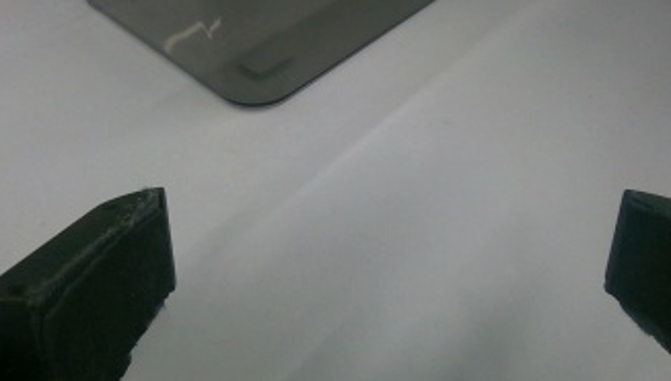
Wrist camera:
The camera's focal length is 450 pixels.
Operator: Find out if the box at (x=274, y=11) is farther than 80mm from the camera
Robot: yes
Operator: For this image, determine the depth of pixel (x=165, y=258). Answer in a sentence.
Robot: I'd estimate 81mm.
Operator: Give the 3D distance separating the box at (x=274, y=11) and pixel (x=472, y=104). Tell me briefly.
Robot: About 98mm.
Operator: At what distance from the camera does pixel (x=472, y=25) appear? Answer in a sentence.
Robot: The depth is 240mm.
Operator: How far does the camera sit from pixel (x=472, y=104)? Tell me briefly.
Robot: About 203mm.
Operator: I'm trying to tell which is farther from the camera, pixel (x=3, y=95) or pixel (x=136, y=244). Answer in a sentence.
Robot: I think pixel (x=3, y=95).
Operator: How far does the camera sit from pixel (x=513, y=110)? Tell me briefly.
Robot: Roughly 200mm.
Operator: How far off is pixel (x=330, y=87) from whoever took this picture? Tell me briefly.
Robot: 211mm, roughly.
